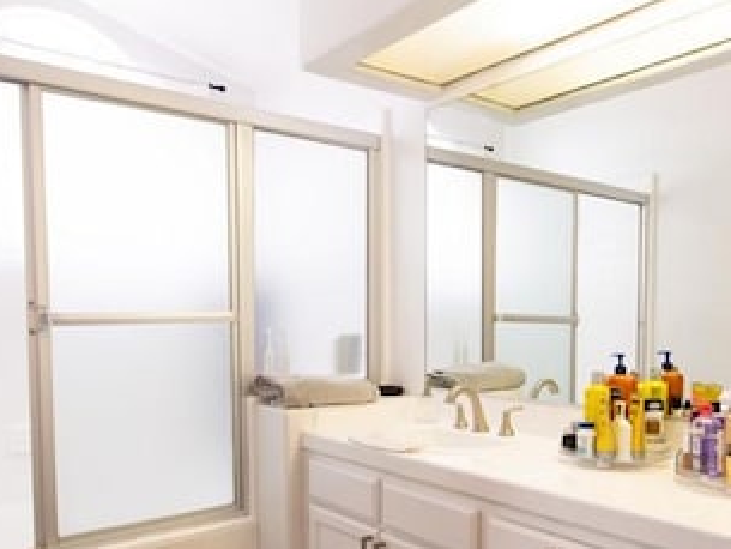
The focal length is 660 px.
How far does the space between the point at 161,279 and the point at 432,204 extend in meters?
1.07

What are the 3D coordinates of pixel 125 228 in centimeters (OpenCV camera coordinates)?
(-83, -15, 241)

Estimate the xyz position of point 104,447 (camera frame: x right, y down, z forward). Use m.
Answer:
(-0.90, 0.61, 2.29)

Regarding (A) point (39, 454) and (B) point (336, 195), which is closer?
(A) point (39, 454)

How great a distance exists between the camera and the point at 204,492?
8.19 ft

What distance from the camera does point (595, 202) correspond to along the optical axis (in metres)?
2.04

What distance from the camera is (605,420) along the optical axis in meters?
1.73

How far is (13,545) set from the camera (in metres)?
2.26

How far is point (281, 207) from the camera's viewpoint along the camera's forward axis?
9.12 feet

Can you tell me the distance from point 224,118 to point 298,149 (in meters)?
0.36

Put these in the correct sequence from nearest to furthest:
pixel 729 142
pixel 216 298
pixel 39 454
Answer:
pixel 729 142, pixel 39 454, pixel 216 298

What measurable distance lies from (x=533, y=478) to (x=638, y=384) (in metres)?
0.42

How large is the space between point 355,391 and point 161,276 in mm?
833

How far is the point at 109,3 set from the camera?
354cm

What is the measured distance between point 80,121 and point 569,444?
190 cm

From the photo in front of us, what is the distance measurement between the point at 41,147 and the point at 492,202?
1.53m

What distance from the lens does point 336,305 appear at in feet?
9.39

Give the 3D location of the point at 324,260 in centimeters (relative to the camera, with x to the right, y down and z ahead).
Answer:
(-17, -5, 287)

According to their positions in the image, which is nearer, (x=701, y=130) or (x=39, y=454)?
(x=701, y=130)

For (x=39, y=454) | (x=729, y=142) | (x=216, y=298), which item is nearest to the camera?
(x=729, y=142)

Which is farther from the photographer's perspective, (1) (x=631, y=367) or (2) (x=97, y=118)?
(2) (x=97, y=118)

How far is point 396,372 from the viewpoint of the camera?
9.21ft

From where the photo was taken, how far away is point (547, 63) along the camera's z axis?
2.08 m
